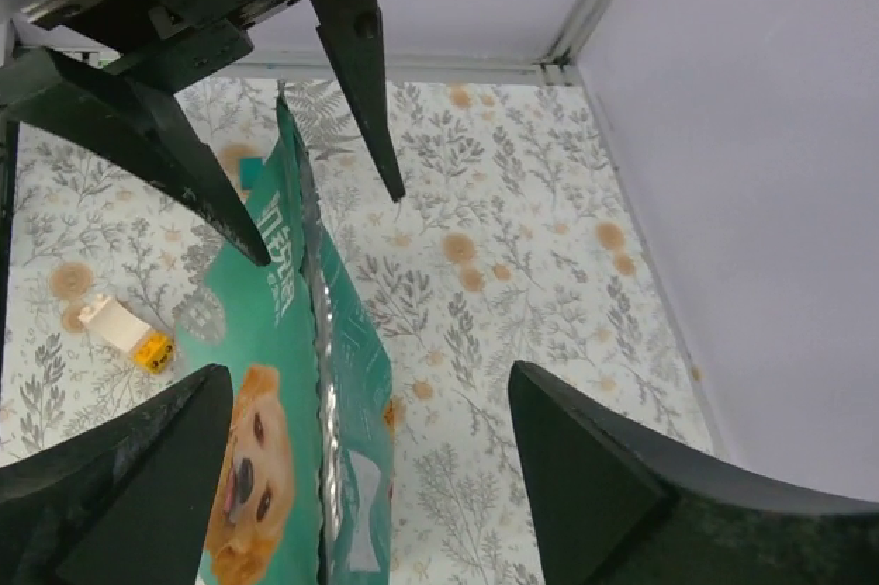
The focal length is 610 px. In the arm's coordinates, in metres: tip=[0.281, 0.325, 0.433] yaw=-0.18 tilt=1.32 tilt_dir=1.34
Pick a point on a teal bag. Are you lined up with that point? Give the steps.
Teal bag: pixel (249, 329)
Where the gripper would land if lowered vertically: (334, 430)
Gap right in the image ~ -0.033 m
Gap up in the image ~ 0.074 m
Image right, in the arm's axes = (cos(yaw), sin(yaw)) = (cos(-0.18), sin(-0.18)) = (0.984, -0.179)
Image up, in the arm's axes = (-sin(yaw), cos(yaw)) = (0.179, 0.984)
Move = gap right * image right + gap up * image up = -0.033 * (0.984, -0.179) + 0.074 * (0.179, 0.984) = (-0.019, 0.079) m
Target = tip + move = (0.281, 0.325) + (-0.019, 0.079) = (0.262, 0.404) m
Distance to move = sqrt((-0.019)**2 + 0.079**2) = 0.081 m
Lined up (within 0.02 m)? 0.081 >= 0.02, so no
